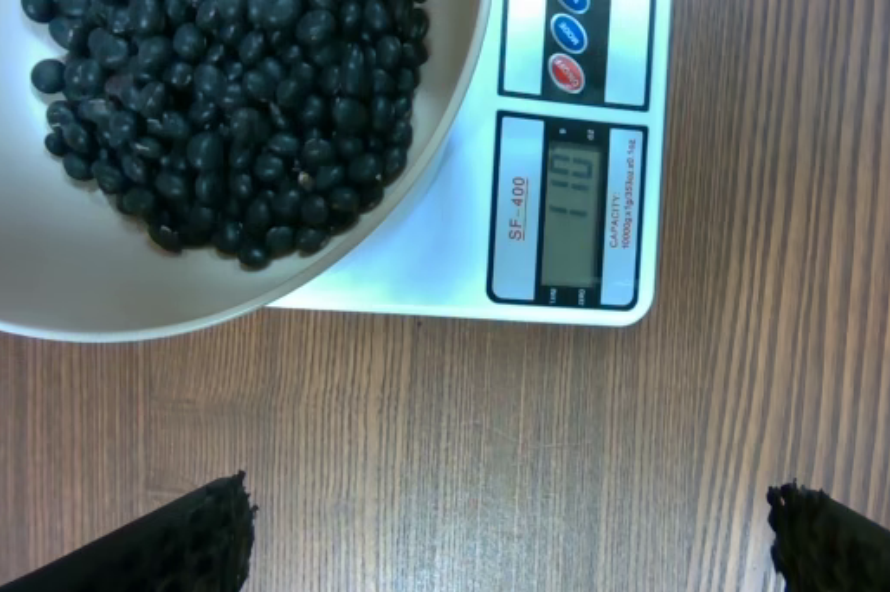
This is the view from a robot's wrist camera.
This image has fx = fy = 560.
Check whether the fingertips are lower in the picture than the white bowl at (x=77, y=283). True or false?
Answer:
True.
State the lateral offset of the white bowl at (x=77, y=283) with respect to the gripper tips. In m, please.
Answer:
Left by 0.116 m.
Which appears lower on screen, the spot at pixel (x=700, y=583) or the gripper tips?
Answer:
The spot at pixel (x=700, y=583).
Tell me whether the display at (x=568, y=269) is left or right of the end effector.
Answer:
Right.
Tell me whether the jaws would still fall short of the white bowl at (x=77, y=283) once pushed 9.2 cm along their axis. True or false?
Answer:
False.
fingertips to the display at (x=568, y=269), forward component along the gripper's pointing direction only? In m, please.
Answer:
0.119 m.
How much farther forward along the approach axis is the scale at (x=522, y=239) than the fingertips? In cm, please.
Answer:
12.0 cm.
